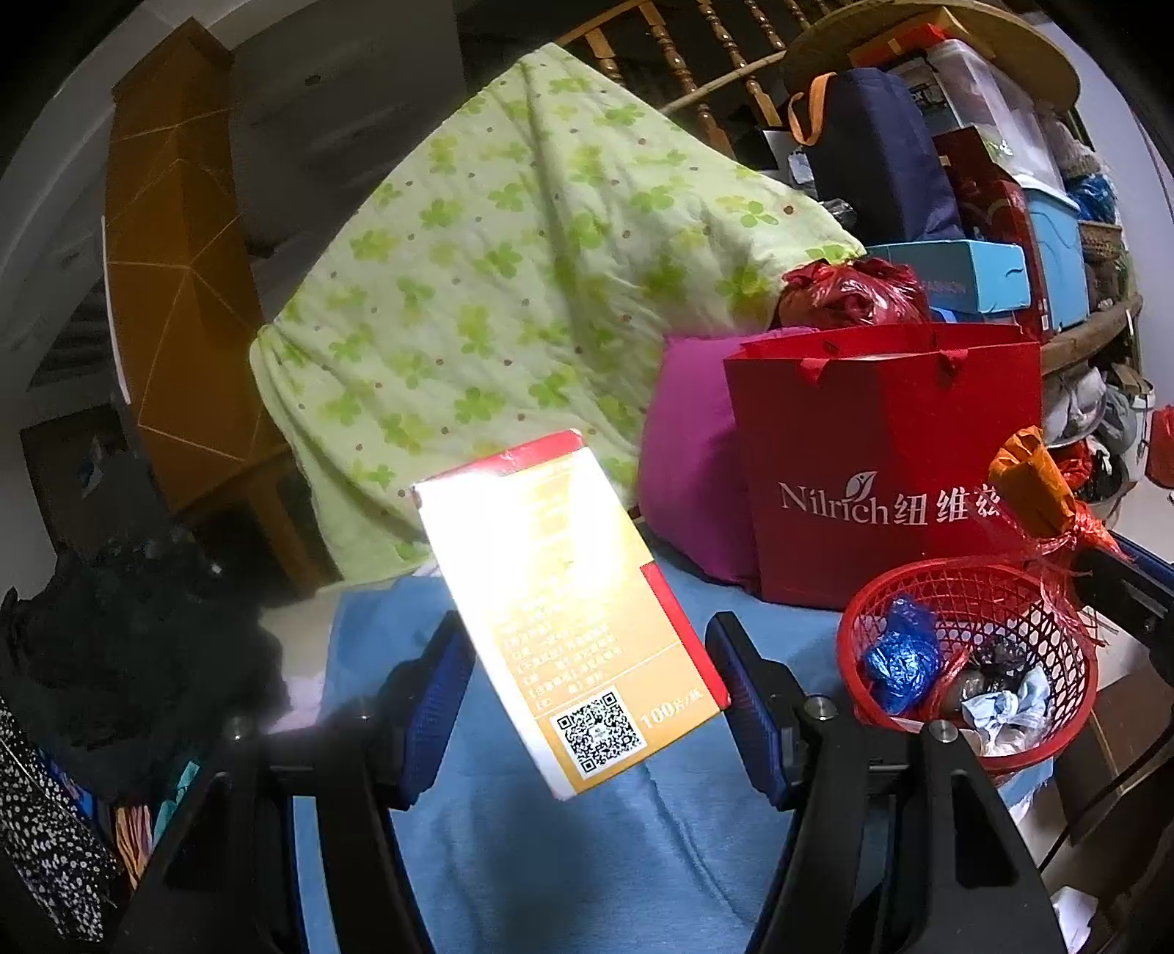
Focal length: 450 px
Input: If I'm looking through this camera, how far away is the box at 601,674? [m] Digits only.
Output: 0.091
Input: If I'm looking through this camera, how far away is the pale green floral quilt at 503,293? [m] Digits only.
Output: 1.050
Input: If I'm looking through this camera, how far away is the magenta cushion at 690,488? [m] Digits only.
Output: 0.636
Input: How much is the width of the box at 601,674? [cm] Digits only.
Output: 4.4
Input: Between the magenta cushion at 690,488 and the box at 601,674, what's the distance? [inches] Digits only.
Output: 22.4
